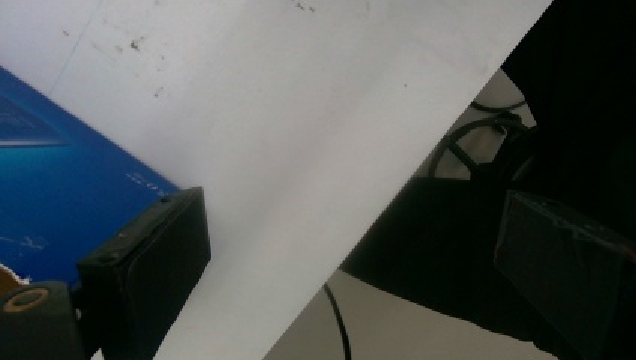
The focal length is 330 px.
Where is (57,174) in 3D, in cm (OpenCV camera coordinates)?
(-16.7, -0.4, 20.6)

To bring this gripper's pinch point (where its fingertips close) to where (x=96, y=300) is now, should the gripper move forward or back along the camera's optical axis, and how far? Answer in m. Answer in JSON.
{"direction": "back", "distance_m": 0.050}

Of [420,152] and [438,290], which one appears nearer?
[420,152]

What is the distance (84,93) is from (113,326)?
0.958 ft

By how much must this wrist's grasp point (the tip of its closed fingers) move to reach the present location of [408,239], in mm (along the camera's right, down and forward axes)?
(105, 67, 301)

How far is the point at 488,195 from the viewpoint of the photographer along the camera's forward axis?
0.416 metres

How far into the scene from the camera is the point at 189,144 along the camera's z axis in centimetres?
29.1

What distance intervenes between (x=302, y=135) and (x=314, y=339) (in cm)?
89.0

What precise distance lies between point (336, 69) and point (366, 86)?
2.9 cm

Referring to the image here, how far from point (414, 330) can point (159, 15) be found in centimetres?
104.6

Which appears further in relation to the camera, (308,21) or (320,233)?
(320,233)

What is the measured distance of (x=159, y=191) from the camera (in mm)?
270

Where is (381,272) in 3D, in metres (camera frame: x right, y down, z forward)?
(0.084, 0.122, 0.433)

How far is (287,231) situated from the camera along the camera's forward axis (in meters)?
0.304

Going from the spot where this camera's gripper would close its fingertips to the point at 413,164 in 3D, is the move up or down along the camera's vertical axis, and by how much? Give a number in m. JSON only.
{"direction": "up", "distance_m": 0.022}

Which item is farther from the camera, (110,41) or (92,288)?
(110,41)

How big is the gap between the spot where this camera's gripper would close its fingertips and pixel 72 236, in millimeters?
155

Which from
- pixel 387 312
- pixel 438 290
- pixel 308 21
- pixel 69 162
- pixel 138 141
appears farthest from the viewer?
pixel 387 312

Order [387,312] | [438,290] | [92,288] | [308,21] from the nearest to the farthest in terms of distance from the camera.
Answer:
[92,288], [308,21], [438,290], [387,312]

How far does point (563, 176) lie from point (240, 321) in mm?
402

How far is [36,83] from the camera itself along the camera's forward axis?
0.282m

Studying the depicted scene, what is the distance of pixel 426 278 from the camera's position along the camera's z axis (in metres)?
0.412

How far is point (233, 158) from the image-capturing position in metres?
0.292

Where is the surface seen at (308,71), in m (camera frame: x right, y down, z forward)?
(-0.009, -0.093, 0.278)

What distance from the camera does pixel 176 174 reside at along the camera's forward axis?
0.296 metres

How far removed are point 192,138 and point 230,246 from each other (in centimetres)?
10.5

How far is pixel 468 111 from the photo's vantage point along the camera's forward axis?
2.820 ft
